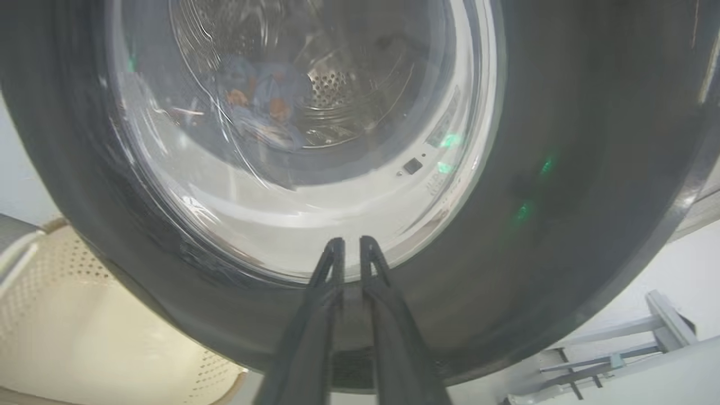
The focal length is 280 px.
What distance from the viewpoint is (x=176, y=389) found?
1.031 ft

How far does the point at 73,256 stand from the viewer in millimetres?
350

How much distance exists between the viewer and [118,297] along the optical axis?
393 millimetres

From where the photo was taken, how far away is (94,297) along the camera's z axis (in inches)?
14.58

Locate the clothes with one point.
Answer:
(264,100)

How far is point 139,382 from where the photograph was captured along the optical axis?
32.8cm

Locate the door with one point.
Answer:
[562, 169]

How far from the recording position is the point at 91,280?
376mm

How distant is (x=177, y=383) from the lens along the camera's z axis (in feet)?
1.051
